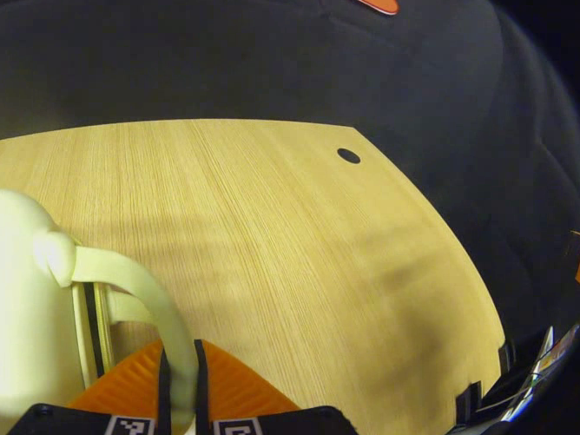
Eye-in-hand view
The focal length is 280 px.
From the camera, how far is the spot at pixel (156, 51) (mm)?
290

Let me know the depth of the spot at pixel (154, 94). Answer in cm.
34.9

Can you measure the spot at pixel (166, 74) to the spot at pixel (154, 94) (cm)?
4.3

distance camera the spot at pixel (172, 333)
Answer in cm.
10.0

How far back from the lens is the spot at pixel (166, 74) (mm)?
327

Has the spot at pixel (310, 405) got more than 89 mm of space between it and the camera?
Yep.

